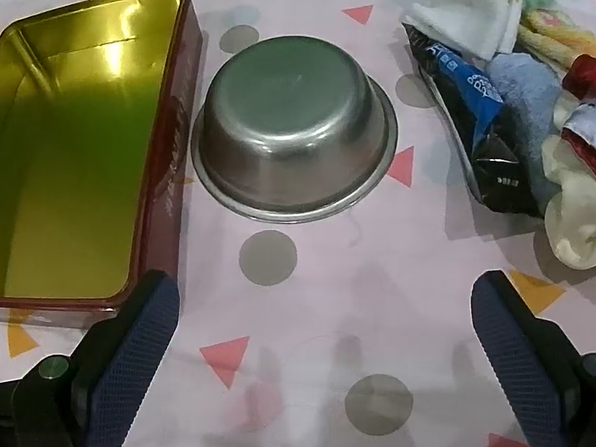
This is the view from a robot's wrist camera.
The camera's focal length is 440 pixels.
Query: Could a parallel gripper set to 9 centimeters close around the steel bowl? (yes/no)
Result: no
Query: I'm wondering how far the steel bowl seen at <293, 135> is from the gold tin tray seen at <56, 190>. Measure in centimeters.
Result: 17.2
